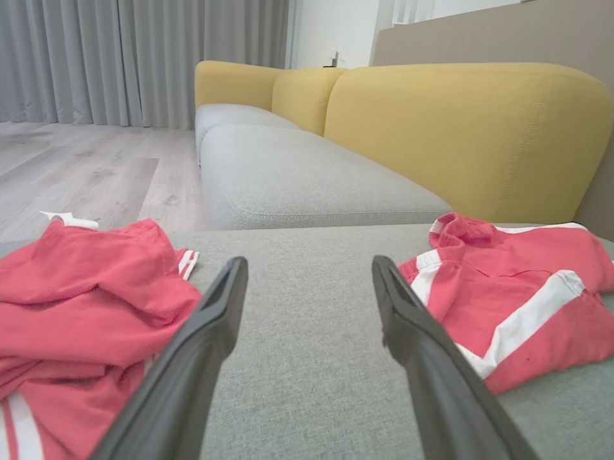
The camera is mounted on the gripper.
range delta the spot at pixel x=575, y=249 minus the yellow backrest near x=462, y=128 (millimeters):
-438
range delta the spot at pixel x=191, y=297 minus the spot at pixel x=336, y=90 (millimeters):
-1316
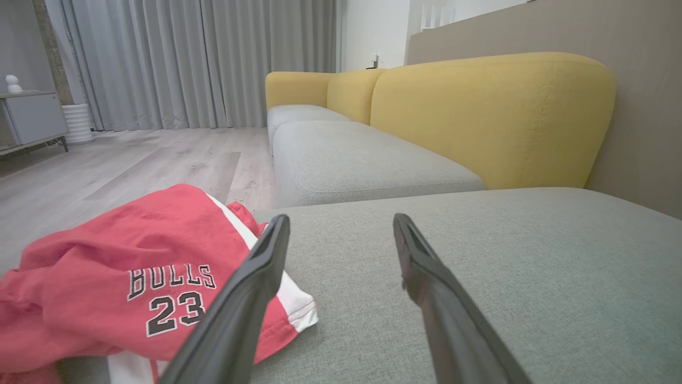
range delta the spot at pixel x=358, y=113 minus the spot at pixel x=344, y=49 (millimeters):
-1257
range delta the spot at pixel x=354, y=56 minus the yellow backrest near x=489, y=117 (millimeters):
1985
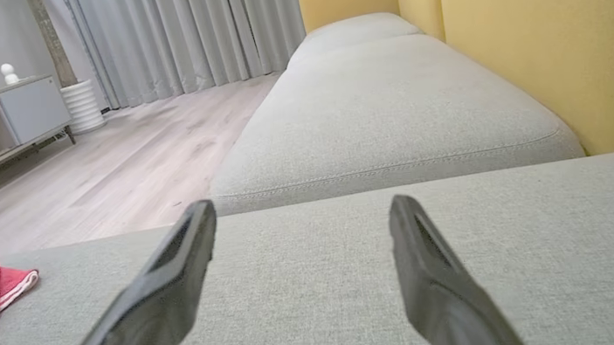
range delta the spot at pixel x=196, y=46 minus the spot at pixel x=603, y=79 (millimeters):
3242
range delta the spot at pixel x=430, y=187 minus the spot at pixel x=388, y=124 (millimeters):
-239
